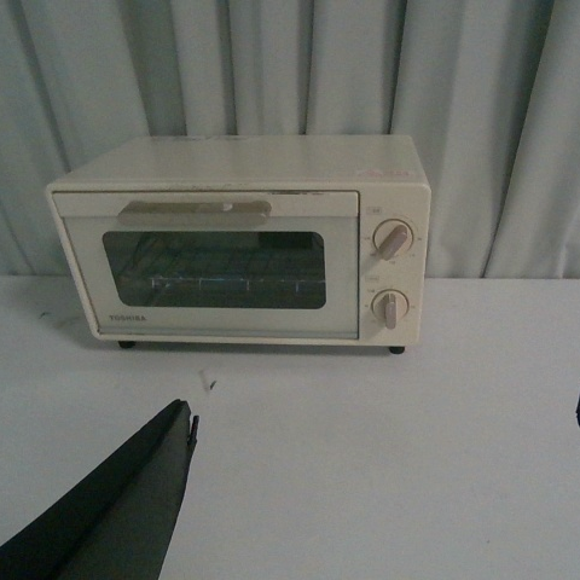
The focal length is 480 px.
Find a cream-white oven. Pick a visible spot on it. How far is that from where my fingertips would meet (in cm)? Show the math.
Where the fingertips would meet: pixel (364, 404), depth ≈ 10.0 cm
Cream-white oven: pixel (255, 206), depth ≈ 40.6 cm
Forward = object depth − fingertip depth = 40.6 − 10.0 = 30.6 cm
Right of the fingertips ≈ -6.8 cm
Down from the fingertips ≈ -9.8 cm
Distance = √(forward² + right² + down²) = √(30.6² + (-6.8)² + (-9.8)²) = 32.8 cm
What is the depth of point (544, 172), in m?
0.541
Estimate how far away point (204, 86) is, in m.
0.514
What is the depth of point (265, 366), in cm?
52.0
